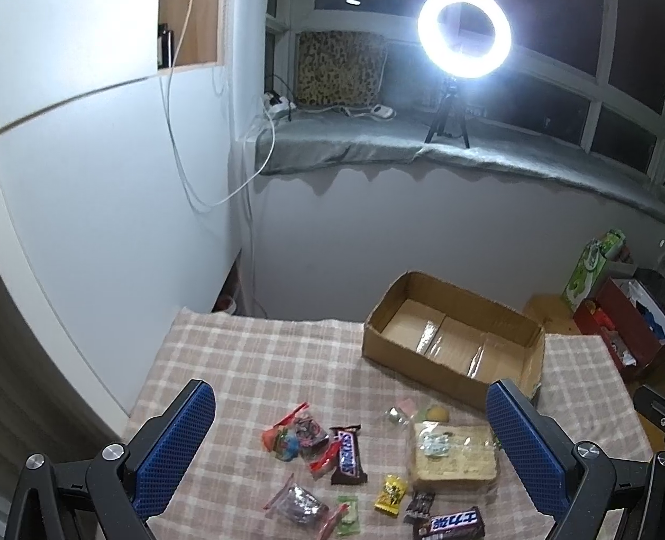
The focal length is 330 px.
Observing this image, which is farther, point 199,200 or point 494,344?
point 199,200

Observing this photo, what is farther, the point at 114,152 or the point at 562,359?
the point at 562,359

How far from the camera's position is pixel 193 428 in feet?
0.297

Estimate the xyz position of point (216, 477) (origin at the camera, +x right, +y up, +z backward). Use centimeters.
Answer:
(-14.1, -24.0, -30.9)

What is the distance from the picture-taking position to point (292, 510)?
11.20 inches

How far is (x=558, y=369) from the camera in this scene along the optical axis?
44.0 centimetres

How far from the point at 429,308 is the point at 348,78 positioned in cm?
110.8

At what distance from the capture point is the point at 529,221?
2.696ft

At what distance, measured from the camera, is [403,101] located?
1.231 m

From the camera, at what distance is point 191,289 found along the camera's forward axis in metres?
0.605

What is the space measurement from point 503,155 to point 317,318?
2.579 feet

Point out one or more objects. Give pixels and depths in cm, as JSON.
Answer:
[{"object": "checked tablecloth", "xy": [252, 359], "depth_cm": 45.9}]

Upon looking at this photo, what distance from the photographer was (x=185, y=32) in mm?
558

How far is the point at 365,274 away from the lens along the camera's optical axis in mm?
973

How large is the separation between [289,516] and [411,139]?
83.5 cm

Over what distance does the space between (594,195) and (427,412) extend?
0.875m

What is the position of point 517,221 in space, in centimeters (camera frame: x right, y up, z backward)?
(53.2, 14.8, -82.7)

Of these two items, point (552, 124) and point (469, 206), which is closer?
point (469, 206)
